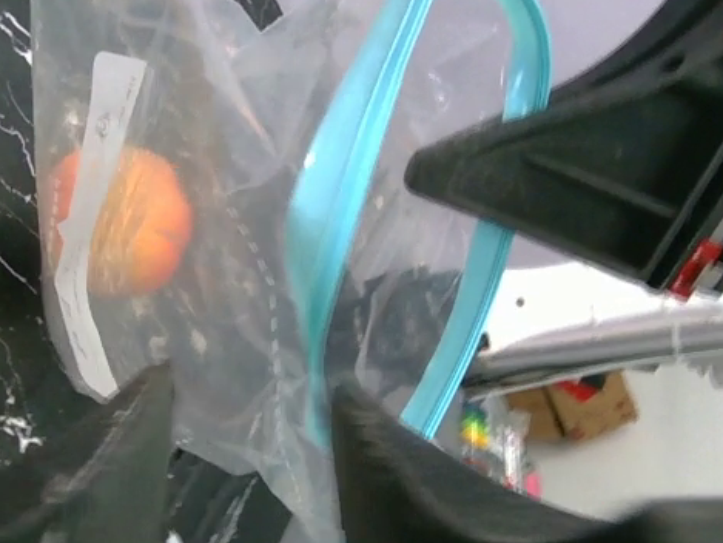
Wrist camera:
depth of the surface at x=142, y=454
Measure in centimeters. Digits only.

10.0

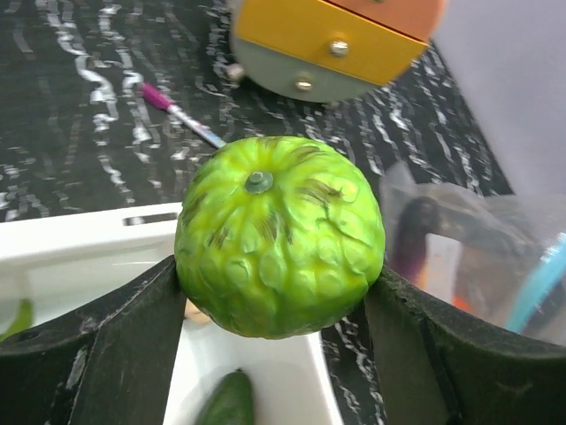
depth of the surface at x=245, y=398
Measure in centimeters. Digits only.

34.6

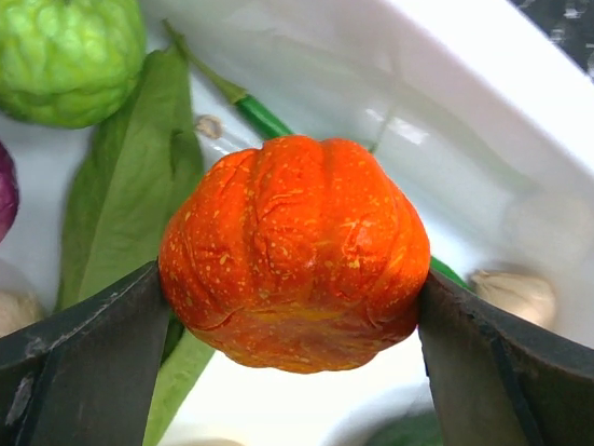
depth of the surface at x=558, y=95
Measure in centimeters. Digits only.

14.0

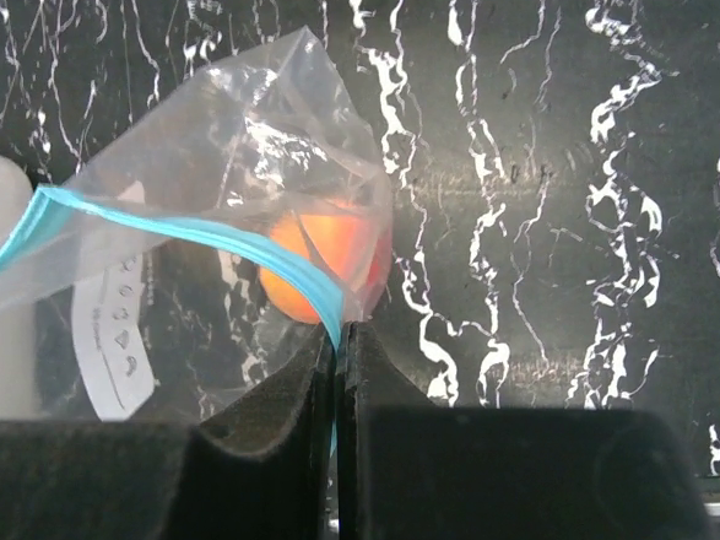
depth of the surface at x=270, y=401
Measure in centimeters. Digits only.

9.0

